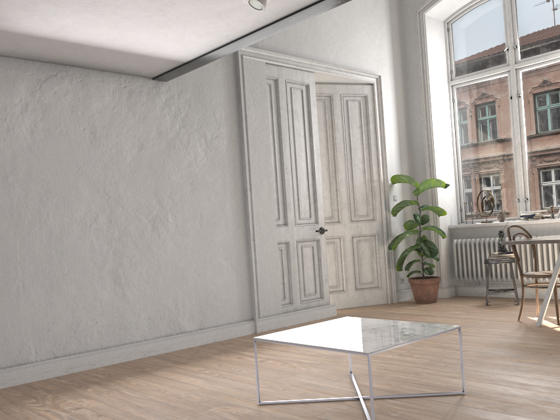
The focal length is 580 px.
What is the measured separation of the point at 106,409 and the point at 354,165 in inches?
187

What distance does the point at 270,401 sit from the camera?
3.36 metres

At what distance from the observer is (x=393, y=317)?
6304mm

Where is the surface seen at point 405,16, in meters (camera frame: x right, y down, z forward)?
(1.69, -2.61, 8.01)

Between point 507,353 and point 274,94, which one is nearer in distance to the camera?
point 507,353

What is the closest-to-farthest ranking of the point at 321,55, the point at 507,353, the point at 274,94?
the point at 507,353
the point at 274,94
the point at 321,55

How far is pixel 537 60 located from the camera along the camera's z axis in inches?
284

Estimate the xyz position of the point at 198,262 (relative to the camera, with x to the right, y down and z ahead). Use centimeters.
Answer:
(-77, 50, 545)

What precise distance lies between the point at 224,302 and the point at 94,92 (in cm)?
227

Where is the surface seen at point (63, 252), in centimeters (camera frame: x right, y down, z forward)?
(-172, 34, 457)

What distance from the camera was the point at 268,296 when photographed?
602 cm

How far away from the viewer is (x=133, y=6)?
3.63m

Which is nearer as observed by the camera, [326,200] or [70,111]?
[70,111]

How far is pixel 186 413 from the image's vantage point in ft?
10.8

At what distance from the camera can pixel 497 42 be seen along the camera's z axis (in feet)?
25.0

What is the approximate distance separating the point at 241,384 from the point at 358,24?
5.12 meters

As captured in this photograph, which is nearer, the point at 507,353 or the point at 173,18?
the point at 173,18

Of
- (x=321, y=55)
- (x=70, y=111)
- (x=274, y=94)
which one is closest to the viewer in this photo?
(x=70, y=111)

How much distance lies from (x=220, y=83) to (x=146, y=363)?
2.80m

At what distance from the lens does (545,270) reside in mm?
6801

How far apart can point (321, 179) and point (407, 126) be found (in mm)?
1913

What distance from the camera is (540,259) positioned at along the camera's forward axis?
6.84 m

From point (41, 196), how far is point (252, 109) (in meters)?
2.42
